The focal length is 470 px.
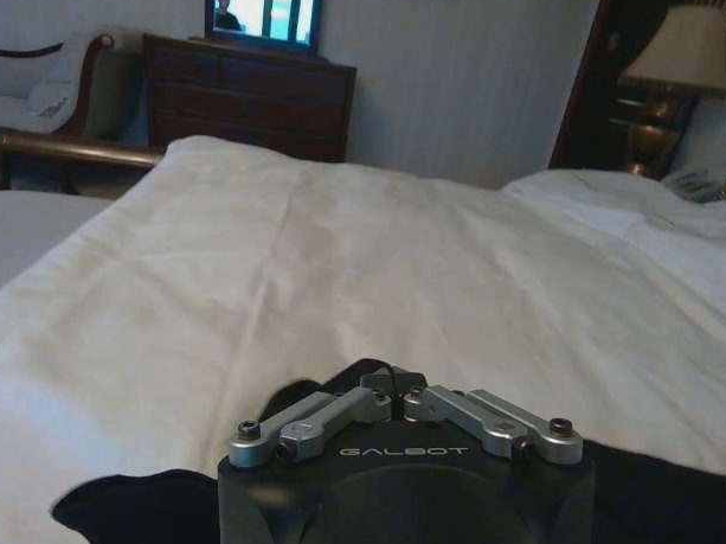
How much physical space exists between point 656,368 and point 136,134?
10.429 ft

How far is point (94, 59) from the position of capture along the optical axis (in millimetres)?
2278

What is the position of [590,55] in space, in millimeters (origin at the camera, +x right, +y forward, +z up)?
(1497, 3057, 1427)

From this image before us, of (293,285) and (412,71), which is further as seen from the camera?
(412,71)

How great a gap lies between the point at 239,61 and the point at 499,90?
174.9 cm

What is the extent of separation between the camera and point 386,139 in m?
3.283

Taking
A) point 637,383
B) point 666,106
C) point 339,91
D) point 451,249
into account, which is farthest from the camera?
point 339,91

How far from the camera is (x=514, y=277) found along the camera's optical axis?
73.6 cm

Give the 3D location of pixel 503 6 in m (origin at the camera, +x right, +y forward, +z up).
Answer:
(0.912, 3.009, 1.717)

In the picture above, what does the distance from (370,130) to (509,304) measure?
9.193ft

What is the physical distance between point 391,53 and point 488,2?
693mm

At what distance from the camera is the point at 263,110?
266.4 cm

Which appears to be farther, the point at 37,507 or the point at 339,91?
the point at 339,91

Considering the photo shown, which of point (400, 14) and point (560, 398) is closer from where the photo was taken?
point (560, 398)

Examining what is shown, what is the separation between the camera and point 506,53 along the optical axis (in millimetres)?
3128

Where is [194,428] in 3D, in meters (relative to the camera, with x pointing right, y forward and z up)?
(-0.122, 0.337, -0.113)

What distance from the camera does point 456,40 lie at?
3068 mm

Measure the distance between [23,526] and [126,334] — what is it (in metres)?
0.198

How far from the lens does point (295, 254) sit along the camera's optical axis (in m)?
0.669

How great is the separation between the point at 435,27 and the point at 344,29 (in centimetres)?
59.2

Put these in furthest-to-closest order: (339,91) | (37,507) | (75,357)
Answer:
1. (339,91)
2. (75,357)
3. (37,507)

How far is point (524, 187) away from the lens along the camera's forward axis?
146.3cm

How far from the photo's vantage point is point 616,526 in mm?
345
